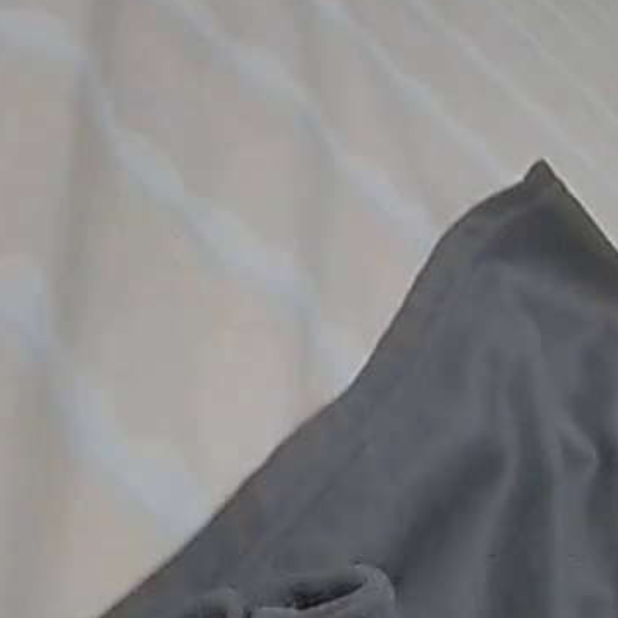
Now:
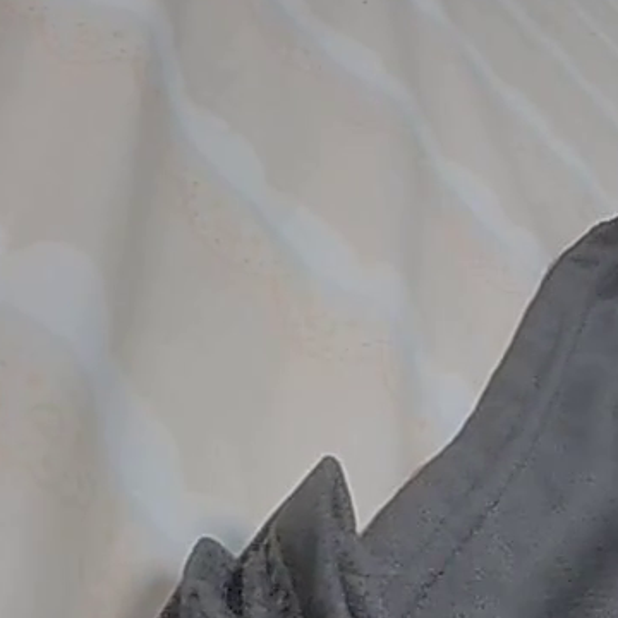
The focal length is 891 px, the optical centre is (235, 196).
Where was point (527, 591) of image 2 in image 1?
[405, 504]
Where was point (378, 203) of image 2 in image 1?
[281, 196]
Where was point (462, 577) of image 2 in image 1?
[348, 494]
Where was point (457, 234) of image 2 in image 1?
[353, 217]
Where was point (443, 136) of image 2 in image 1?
[343, 131]
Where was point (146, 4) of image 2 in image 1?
[78, 44]
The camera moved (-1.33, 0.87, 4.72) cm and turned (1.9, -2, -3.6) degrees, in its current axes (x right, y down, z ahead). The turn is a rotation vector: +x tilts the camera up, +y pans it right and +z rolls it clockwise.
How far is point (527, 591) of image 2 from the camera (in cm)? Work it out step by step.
Same point in image 1: (405, 504)
Lens distortion: too large to triangulate
Depth ≈ 16.4 cm
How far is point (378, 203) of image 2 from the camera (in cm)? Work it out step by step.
Same point in image 1: (281, 196)
Lens distortion: small
Corrected for the turn = (281, 196) rotated by (-1.9, 2, 3.6) degrees = (311, 229)
Parallax in x = 311 − 378 = -67 px
Pixels from centre = 311 − 235 = 76 px
Depth = (focal length × move right − pixels from centre × move ahead) ÷ parallax = (891 × (-1.33) − 76 × 4.72) ÷ (-67) = (-1185.03 − 358.72) ÷ (-67) = -1543.75 ÷ (-67) = 23.0 cm
